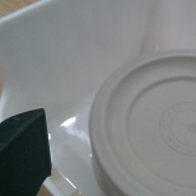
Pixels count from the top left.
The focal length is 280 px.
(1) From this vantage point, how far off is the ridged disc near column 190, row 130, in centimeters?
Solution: About 10.3cm from the camera.
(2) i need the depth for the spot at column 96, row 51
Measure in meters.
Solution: Roughly 0.201m.
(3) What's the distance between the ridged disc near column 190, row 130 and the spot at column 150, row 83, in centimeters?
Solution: I'd say 2.7cm.
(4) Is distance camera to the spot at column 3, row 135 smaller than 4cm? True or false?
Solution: false
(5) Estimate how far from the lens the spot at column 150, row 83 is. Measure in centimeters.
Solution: I'd say 11.8cm.
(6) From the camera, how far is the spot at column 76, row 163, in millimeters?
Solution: Its depth is about 191mm.
